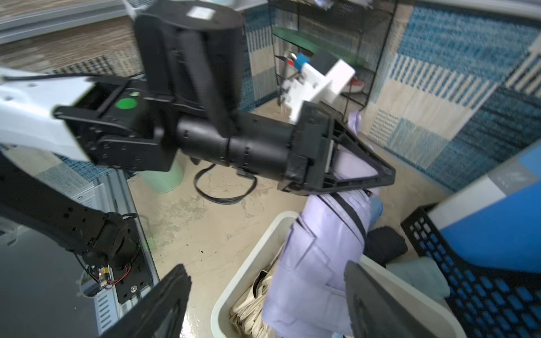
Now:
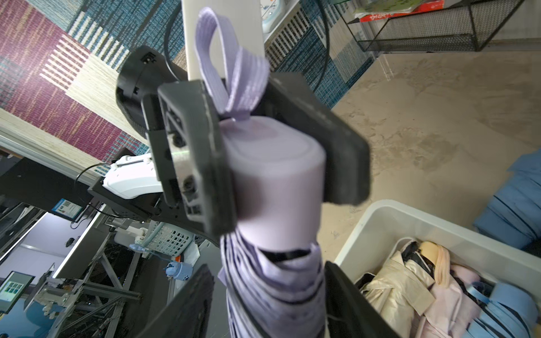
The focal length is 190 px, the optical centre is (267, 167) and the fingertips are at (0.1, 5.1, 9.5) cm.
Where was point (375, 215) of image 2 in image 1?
[281, 222]
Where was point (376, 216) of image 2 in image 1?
[281, 223]
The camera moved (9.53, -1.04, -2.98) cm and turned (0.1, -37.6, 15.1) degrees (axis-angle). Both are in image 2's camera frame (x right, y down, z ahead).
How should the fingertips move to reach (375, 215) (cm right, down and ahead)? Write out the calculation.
Same point in image 1: (281, 222)
Lens distortion: small
Corrected for the turn = (281, 222) rotated by (-0.1, 37.6, -15.1) degrees = (458, 214)
Disparity in x = 458 - 375 = 83 px
Pixels from centre = 458 - 267 = 191 px
Depth = (focal length · move right - pixels from centre · move ahead) / disparity = (190 · 9.53 - 191 · (-2.98)) / 83 = (1810.7 - (-569.18)) / 83 = 2379.88 / 83 = 28.7 cm
Right of the camera ≈ 16.3 cm
Down from the camera ≈ 6.8 cm
From the fingertips = (right, down, depth) - fingertips = (16.3, 6.8, 28.7) - (0.1, 5.1, 9.5) = (16.2, 1.7, 19.2) cm
Between the fingers? no
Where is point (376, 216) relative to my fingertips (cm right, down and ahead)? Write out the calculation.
Same point in image 1: (281, 223)
Lens distortion: small
Corrected for the turn = (281, 223) rotated by (-0.1, 37.6, -15.1) degrees = (459, 216)
Disparity in x = 459 - 376 = 83 px
Pixels from centre = 459 - 267 = 192 px
Depth = (focal length · move right - pixels from centre · move ahead) / disparity = (190 · 9.53 - 192 · (-2.98)) / 83 = (1810.7 - (-572.16)) / 83 = 2382.86 / 83 = 28.7 cm
Right of the camera ≈ 16.6 cm
Down from the camera ≈ 6.9 cm
From the fingertips = (right, down, depth) - fingertips = (16.6, 6.9, 28.7) - (0.1, 5.1, 9.5) = (16.5, 1.8, 19.2) cm
Between the fingers? no
